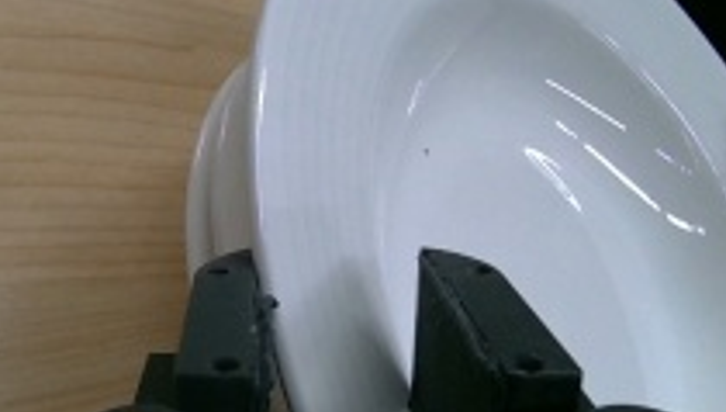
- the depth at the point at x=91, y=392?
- 0.142 m
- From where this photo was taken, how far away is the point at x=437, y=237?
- 0.178 m
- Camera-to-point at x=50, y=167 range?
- 0.169 m
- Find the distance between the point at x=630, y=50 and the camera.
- 0.219 m
